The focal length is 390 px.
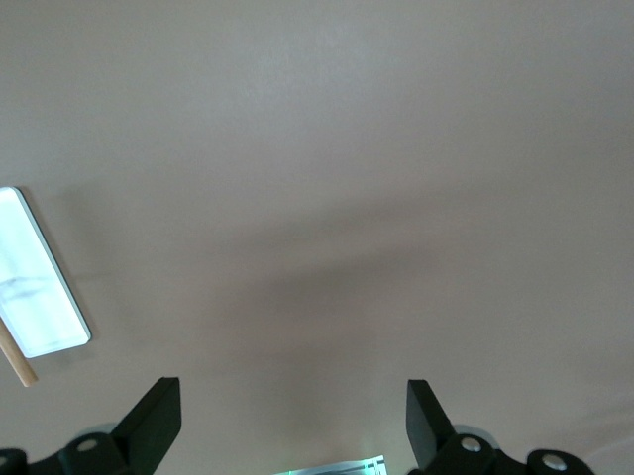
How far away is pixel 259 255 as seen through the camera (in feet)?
1.755

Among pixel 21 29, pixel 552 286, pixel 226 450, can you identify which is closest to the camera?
pixel 21 29

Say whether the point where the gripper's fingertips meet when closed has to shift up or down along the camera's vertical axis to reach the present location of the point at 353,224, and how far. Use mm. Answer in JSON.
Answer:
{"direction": "up", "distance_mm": 86}

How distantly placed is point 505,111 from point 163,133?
1.423ft

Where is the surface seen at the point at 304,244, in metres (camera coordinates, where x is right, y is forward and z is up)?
(-0.021, 0.531, -0.004)

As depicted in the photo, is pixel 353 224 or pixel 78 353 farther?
pixel 78 353

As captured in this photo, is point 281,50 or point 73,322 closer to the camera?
point 281,50

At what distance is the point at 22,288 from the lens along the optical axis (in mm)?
540

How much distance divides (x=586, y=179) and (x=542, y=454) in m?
0.525

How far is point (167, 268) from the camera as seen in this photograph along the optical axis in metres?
0.539

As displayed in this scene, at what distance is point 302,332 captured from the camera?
57.0 cm

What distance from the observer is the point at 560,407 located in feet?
2.012

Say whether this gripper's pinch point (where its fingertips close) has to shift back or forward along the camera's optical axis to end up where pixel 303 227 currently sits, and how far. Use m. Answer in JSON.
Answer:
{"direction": "forward", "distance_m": 0.359}

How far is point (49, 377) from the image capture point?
591 millimetres

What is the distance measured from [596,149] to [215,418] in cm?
67.6

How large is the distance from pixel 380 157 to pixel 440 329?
269mm

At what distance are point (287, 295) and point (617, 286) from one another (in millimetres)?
479

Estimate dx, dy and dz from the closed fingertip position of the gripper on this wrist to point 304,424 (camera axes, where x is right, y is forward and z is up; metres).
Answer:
(-0.015, 0.454, -0.233)

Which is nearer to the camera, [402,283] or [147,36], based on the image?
[147,36]

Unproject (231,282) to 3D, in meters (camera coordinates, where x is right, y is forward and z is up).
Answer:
(-0.126, 0.546, -0.058)

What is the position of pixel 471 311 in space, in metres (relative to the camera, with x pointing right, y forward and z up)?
(0.222, 0.562, -0.102)

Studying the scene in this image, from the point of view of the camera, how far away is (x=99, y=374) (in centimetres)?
59.0

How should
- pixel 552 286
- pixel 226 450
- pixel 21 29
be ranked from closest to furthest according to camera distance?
1. pixel 21 29
2. pixel 552 286
3. pixel 226 450

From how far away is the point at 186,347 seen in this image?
576mm

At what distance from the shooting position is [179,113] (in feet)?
1.572

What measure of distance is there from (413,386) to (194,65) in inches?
17.99

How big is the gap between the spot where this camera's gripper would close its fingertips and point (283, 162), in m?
0.374
